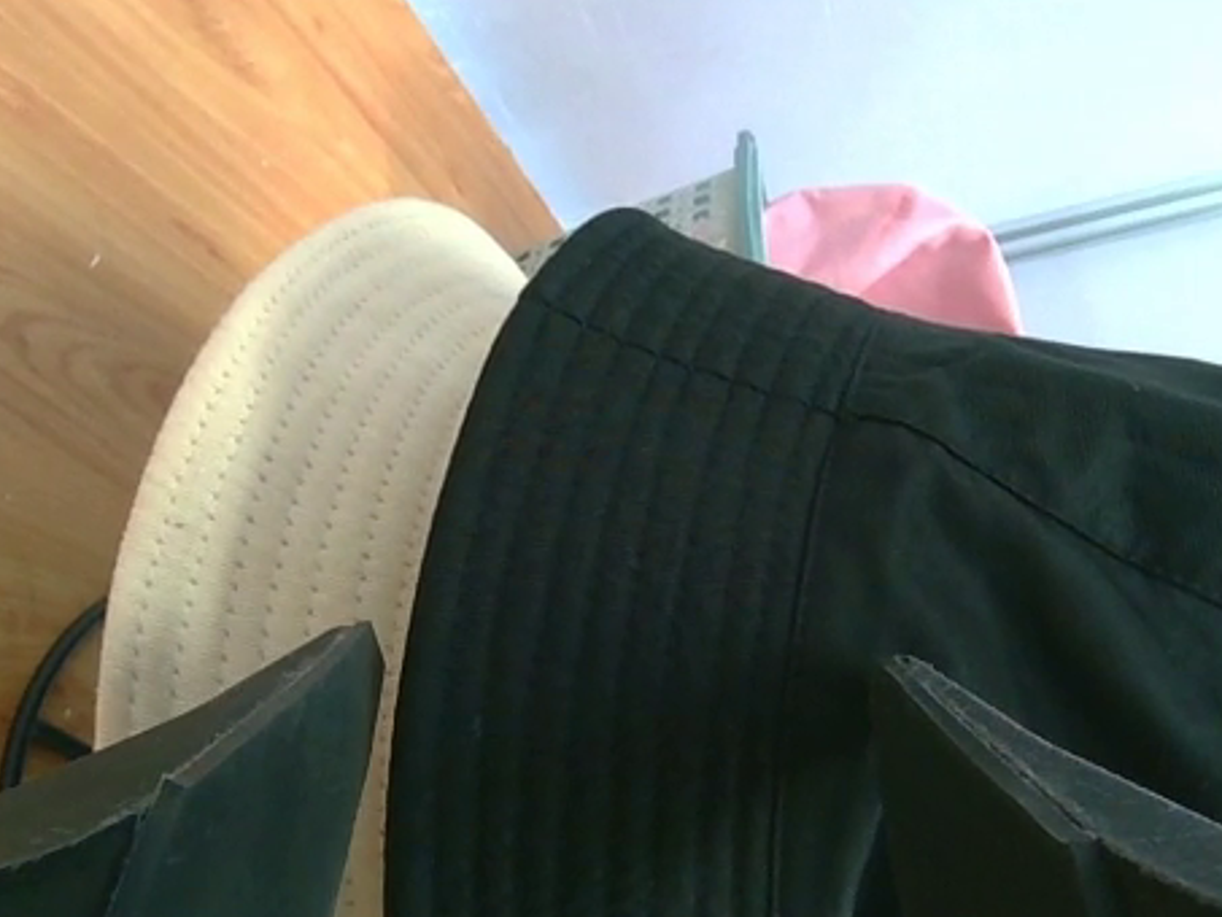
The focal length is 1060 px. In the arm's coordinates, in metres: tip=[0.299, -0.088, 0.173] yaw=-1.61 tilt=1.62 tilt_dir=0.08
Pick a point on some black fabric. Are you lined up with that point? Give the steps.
Black fabric: at (737, 486)
Going straight down, the gripper lands at: (620, 660)
Offset right in the picture ≈ -0.008 m (measured in the arm's xy plane; from this camera angle, the point appears right of the landing spot)
Offset up in the picture ≈ 0.022 m
Picture right, in the arm's axes = (cos(yaw), sin(yaw)) = (cos(-1.61), sin(-1.61)) = (-0.039, -0.999)
Picture up, in the arm's axes = (-sin(yaw), cos(yaw)) = (0.999, -0.039)
Move = offset right * picture right + offset up * picture up = -0.008 * (-0.039, -0.999) + 0.022 * (0.999, -0.039) = (0.022, 0.007) m
New position = tip + move = (0.299, -0.088) + (0.022, 0.007) = (0.321, -0.081) m
Length of the move = sqrt(0.022^2 + 0.007^2) = 0.023 m
Lined up (within 0.02 m)? 0.023 >= 0.02, so no
